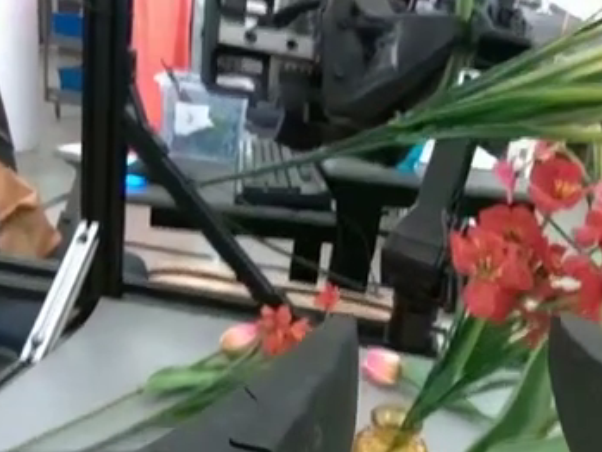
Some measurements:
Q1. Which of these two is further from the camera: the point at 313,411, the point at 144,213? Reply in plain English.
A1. The point at 144,213 is further.

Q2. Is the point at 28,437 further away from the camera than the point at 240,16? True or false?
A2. True

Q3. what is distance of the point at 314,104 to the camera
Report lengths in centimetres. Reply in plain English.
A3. Approximately 28.8 cm.

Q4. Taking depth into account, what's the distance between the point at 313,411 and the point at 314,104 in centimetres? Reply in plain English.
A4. That's roughly 23.2 cm.

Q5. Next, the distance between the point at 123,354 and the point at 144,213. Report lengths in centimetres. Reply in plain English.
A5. I get 36.7 cm.

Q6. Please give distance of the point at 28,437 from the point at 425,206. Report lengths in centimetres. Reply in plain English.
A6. They're about 41.8 cm apart.

